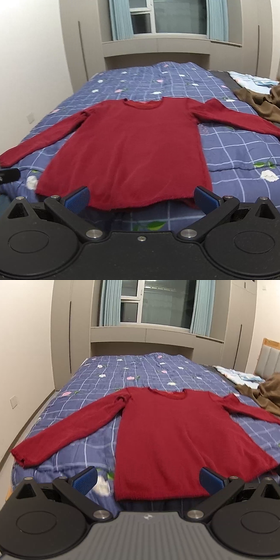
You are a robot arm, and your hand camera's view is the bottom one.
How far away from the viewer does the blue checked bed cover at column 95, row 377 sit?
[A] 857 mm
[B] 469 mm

[A]

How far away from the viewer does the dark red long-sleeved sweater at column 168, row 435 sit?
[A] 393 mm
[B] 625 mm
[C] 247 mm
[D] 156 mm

[A]

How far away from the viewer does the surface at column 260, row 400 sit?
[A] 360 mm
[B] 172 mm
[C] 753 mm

[C]

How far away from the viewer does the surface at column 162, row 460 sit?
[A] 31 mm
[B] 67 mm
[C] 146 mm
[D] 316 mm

[D]

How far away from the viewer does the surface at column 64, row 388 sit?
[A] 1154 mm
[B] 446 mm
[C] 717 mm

[C]

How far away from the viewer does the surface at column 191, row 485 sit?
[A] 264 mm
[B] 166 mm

[A]

